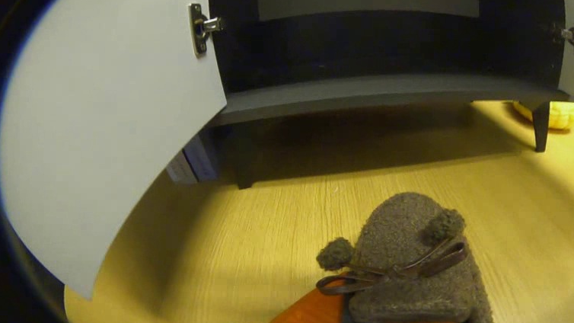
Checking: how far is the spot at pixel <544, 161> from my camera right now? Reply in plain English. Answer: 8.1 in, roughly.
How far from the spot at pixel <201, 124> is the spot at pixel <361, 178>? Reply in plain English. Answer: It comes to 7.8 in.
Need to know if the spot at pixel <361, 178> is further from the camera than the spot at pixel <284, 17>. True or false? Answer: False.
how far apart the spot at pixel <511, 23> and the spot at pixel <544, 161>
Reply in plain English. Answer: About 11.4 in, straight-line.
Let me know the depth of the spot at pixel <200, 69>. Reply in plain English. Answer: 8.0 in from the camera.
